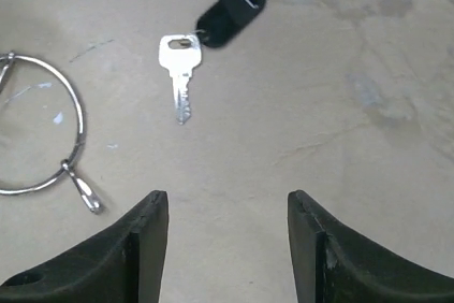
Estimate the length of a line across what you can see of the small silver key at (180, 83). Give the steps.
Physical size ≈ 5.3 cm
Edges: (180, 34), (180, 124)
Size in pixels = 124 − 34 = 90 px
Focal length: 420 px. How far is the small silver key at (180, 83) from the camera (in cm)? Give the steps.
Distance = focal length × physical size ÷ size in pixels = 420 × 5.3 ÷ 90 = 24.7 cm
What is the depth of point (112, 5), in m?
0.253
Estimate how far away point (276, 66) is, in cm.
25.1
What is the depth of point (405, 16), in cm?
24.9
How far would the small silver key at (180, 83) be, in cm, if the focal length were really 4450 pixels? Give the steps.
Distance = focal length × physical size ÷ size in pixels = 4450 × 5.3 ÷ 90 = 262.1 cm
